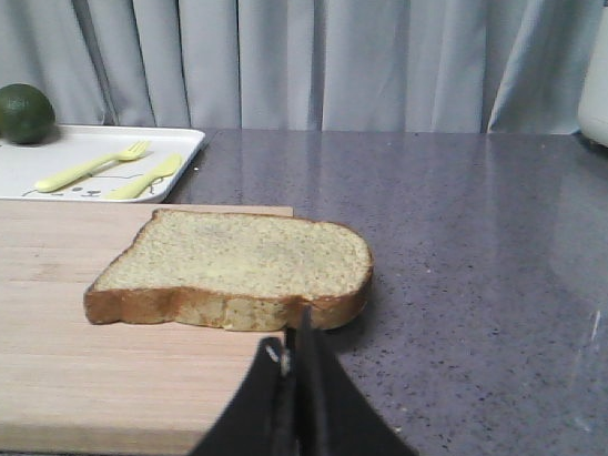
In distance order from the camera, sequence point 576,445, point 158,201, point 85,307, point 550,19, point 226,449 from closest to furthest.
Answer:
1. point 226,449
2. point 576,445
3. point 85,307
4. point 158,201
5. point 550,19

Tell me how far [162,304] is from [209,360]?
42 mm

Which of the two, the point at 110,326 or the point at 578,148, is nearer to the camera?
the point at 110,326

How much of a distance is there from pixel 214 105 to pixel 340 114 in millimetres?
174

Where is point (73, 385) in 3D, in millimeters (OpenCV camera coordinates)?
(-97, 67, 230)

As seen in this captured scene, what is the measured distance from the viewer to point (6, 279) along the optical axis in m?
0.311

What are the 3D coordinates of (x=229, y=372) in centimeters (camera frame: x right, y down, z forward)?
(-3.3, 6.4, 24.2)

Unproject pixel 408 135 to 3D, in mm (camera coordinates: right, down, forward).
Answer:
(141, -124, 743)

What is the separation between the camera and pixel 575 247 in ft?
1.366

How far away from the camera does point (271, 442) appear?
7.4 centimetres

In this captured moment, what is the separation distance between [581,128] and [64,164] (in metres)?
0.593

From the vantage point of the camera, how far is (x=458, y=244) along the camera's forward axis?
41.4cm

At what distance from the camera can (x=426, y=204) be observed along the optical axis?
49.6 centimetres

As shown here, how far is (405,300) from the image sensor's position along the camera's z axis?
1.105ft

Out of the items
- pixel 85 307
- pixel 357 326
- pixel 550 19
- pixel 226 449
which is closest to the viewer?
pixel 226 449

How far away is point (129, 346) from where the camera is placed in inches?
10.09

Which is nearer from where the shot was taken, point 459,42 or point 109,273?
point 109,273

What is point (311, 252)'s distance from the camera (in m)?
0.315

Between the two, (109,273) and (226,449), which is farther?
(109,273)

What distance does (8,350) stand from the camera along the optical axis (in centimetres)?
25.0

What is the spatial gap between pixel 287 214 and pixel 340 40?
1.210 feet

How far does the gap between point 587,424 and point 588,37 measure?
586mm

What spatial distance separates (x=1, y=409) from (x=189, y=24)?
602mm
